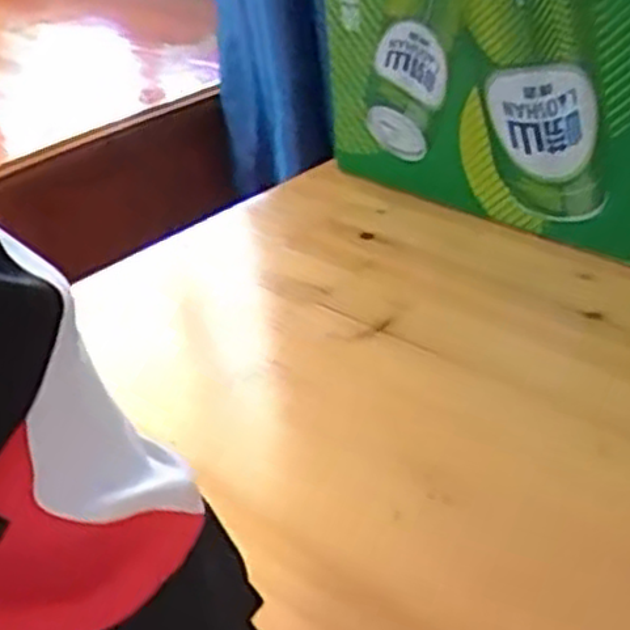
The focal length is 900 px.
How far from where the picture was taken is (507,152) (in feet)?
2.039

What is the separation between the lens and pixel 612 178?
1.858 ft

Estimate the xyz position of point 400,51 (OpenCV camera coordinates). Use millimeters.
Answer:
(62, -192, 650)

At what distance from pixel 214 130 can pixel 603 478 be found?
641 mm

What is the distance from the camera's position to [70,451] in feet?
0.748

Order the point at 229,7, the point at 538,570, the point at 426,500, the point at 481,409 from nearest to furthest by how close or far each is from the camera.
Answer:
the point at 538,570
the point at 426,500
the point at 481,409
the point at 229,7

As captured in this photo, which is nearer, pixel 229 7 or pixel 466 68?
pixel 466 68

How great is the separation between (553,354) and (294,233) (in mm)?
230

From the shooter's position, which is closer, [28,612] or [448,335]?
[28,612]

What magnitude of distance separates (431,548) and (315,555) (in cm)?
5.1

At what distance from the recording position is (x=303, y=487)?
0.437 meters

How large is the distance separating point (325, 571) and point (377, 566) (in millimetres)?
23

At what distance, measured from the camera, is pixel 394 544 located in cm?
39.6

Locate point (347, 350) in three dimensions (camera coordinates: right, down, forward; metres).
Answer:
(0.020, 0.021, 0.540)

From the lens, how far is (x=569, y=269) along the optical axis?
1.953 ft

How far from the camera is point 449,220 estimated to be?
2.193 feet

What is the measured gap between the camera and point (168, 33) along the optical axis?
45.59 inches

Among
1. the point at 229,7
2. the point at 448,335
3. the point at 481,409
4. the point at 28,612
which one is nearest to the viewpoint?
the point at 28,612

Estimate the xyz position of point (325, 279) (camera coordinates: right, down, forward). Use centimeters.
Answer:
(0.7, -2.4, 60.7)

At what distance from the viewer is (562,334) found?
20.88 inches

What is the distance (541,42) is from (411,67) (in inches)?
3.84

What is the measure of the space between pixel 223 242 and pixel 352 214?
163mm
